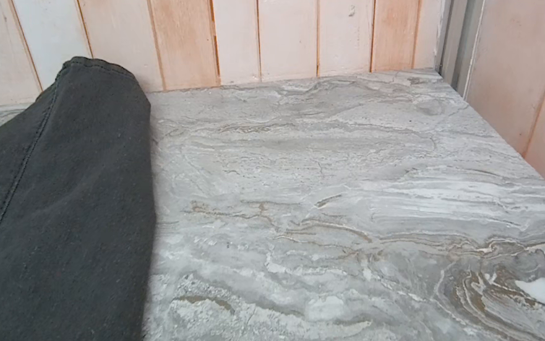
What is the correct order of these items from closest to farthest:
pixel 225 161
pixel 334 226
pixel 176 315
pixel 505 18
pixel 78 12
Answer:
1. pixel 176 315
2. pixel 334 226
3. pixel 225 161
4. pixel 505 18
5. pixel 78 12

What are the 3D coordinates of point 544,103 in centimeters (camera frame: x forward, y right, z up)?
(36.4, 24.9, 5.8)

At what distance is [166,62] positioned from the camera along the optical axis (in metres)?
0.47

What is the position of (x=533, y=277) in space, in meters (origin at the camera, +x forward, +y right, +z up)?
(0.253, 0.164, -0.062)

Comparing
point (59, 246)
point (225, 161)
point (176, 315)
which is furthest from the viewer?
point (225, 161)

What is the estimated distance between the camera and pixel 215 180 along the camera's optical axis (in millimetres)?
353

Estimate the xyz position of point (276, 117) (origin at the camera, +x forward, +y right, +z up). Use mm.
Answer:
(425, 5, 51)

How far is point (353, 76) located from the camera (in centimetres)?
49.3

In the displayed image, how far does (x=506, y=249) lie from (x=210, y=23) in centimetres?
35.3

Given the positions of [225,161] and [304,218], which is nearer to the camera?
[304,218]

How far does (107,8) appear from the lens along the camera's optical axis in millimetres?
443

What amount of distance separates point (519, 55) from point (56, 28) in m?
0.48

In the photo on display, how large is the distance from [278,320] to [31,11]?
1.310 feet

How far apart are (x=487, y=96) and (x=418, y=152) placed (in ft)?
0.47

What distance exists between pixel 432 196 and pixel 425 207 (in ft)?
0.04

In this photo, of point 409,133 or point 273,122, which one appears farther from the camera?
point 273,122

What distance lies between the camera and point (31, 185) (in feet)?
1.07

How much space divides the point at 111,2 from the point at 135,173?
214 mm

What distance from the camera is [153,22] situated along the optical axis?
0.45m

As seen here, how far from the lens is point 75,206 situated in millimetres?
296

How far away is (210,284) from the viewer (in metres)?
0.27

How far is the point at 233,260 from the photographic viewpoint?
0.28 meters

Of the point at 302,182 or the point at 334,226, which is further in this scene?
the point at 302,182
